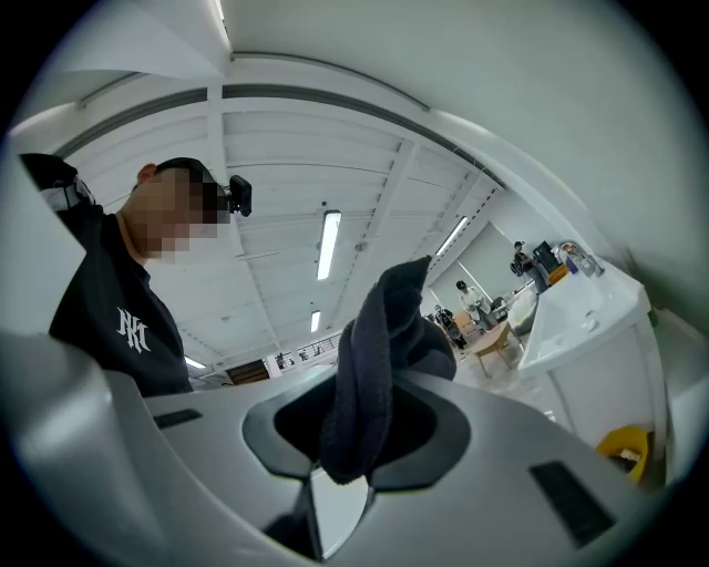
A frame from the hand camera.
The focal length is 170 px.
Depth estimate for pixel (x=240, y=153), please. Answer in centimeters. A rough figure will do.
The range from the camera to pixel (x=240, y=153) is 110 cm.
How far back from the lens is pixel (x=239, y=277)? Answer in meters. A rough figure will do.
Pixel (x=239, y=277) has a depth from the camera of 2.21 m.
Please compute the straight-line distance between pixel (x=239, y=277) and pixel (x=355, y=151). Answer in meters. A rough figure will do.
The actual distance between pixel (x=239, y=277) and pixel (x=355, y=151) is close to 2.31 m.
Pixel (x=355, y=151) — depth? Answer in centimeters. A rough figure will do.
The distance from the camera to pixel (x=355, y=151) is 158 cm.
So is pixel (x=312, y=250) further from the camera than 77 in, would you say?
Yes
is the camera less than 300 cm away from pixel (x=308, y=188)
Yes
